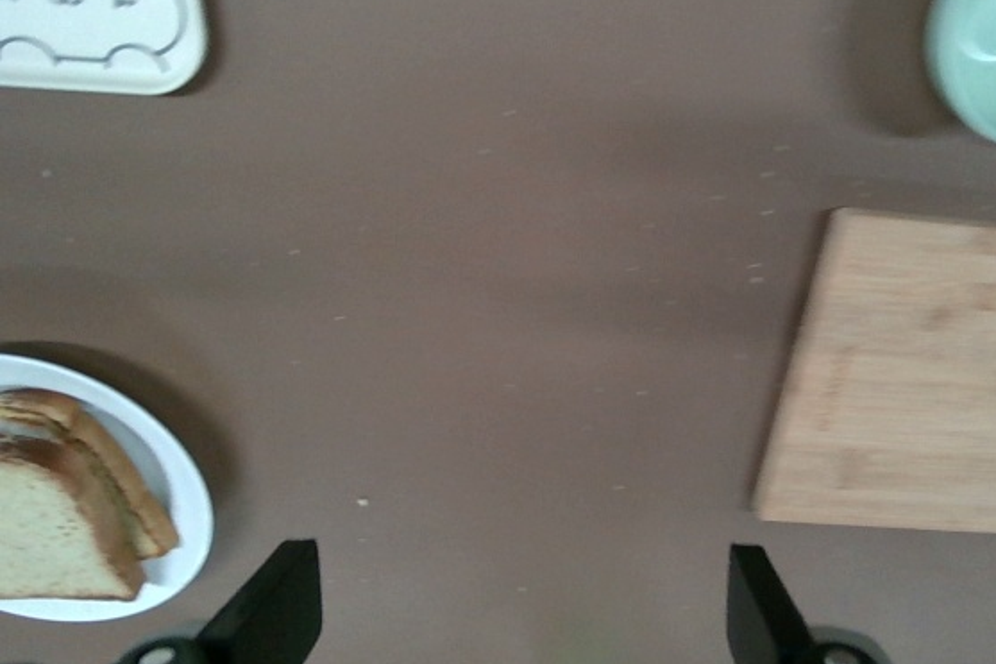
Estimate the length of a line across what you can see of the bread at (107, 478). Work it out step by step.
Real span ≈ 14.5 cm
Edge pixels: (10, 390), (178, 543)
Apparent span = √((178 - 10)² + (543 - 390)²) = 227 px
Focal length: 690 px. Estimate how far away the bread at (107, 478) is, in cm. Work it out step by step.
Distance = focal length · real span / apparent span = 690 · 14.5 / 227 = 44.1 cm
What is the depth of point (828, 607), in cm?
57.3
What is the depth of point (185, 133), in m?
0.392
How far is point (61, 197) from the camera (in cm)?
40.5
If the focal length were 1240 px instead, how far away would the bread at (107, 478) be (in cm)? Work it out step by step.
Distance = focal length · real span / apparent span = 1240 · 14.5 / 227 = 79.2 cm
